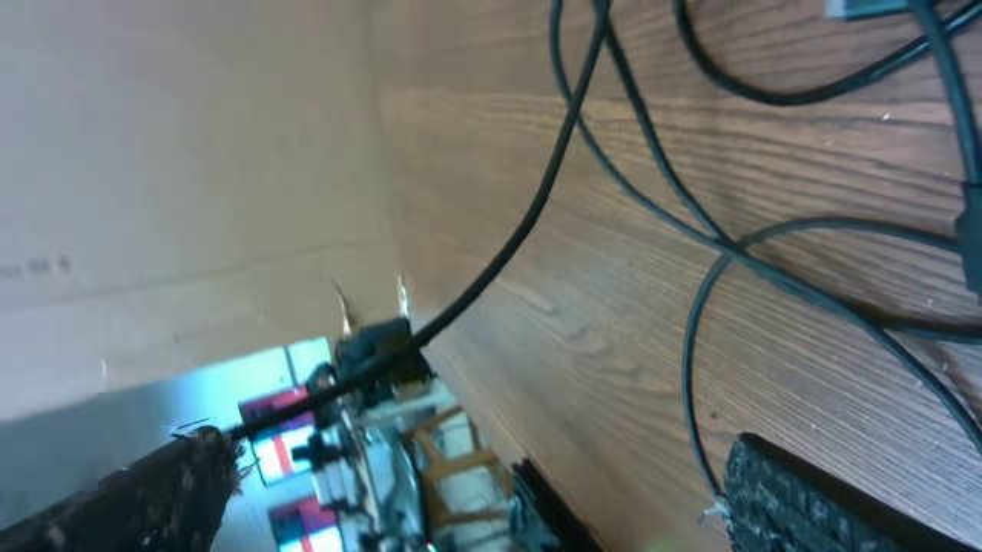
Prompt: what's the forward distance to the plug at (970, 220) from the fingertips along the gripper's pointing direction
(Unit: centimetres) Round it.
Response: 7 centimetres.

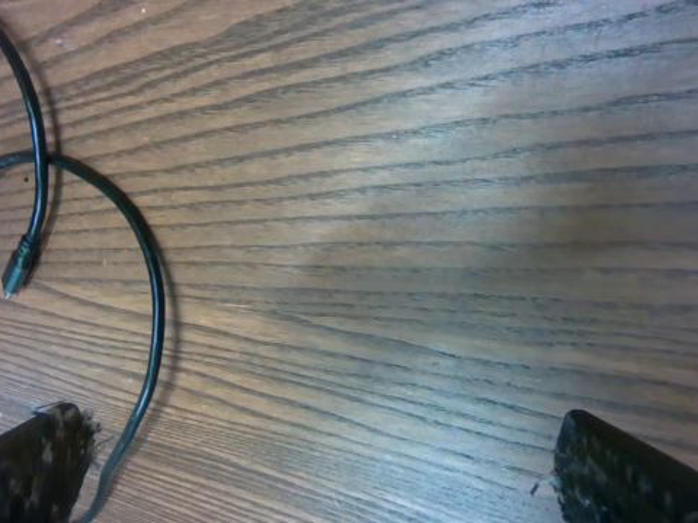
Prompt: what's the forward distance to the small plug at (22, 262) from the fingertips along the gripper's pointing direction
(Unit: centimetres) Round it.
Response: 12 centimetres.

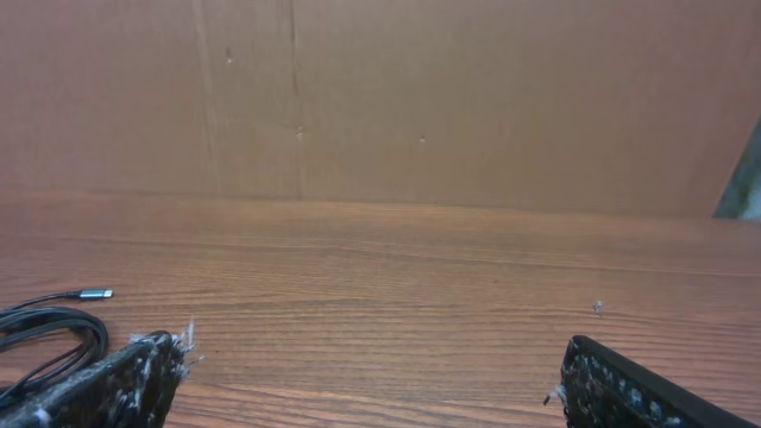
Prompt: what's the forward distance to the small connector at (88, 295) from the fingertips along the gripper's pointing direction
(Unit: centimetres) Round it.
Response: 26 centimetres.

